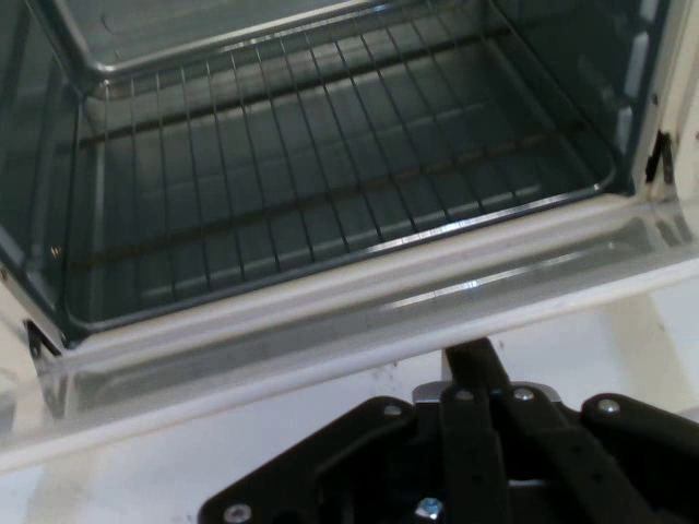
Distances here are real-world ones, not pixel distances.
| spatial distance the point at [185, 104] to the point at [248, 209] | 14 centimeters |
